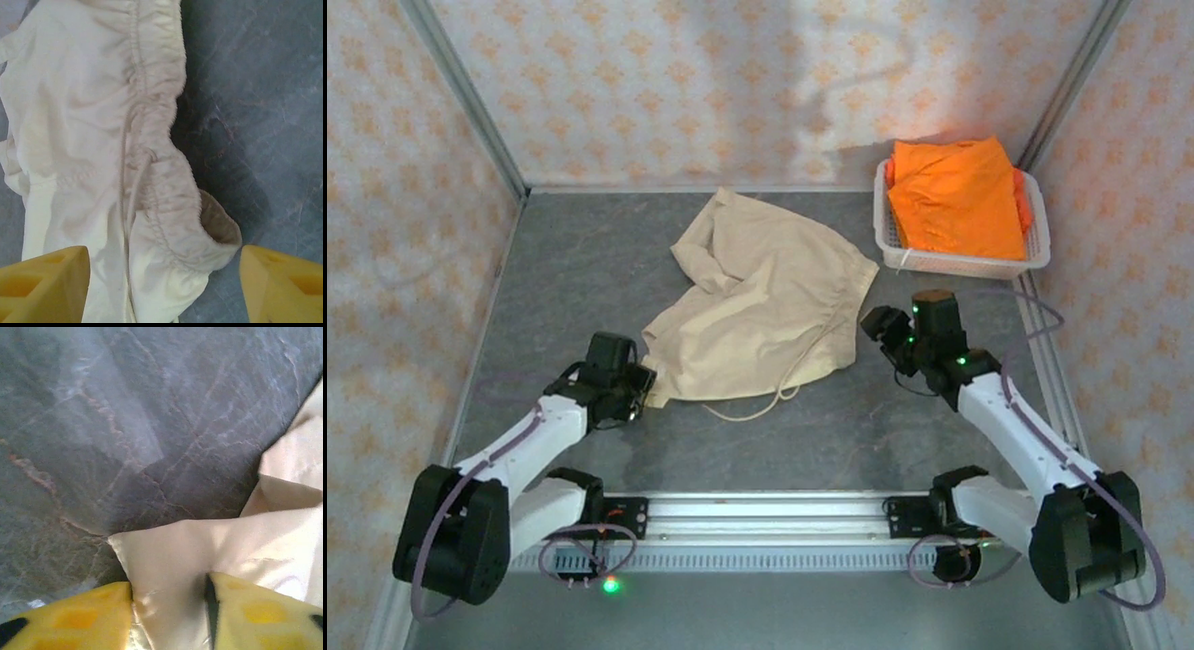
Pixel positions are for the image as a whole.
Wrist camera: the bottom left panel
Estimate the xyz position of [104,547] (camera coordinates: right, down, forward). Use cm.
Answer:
(-2.1, 2.1, 9.6)

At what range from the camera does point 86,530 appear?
90 millimetres

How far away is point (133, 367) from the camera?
0.078m

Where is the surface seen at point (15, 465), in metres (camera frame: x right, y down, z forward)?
(-0.040, -0.006, 0.073)

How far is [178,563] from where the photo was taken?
0.303ft

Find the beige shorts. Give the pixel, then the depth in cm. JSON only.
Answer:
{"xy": [268, 549], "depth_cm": 10.2}

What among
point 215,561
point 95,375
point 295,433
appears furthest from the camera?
point 295,433

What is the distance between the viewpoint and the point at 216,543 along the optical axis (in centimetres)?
9.7

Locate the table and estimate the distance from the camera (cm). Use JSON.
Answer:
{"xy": [87, 428], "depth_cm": 7.8}

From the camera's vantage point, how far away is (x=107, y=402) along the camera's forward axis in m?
0.078

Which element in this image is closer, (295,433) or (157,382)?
(157,382)

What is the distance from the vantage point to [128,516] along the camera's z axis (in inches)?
3.78

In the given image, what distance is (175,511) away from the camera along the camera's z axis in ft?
0.347

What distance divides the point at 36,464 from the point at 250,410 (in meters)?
0.082

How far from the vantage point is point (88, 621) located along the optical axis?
0.215ft

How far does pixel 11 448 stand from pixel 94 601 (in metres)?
0.047

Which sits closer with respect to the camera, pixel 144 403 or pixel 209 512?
pixel 144 403

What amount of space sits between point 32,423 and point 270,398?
91 millimetres

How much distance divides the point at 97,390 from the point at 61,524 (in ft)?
0.140
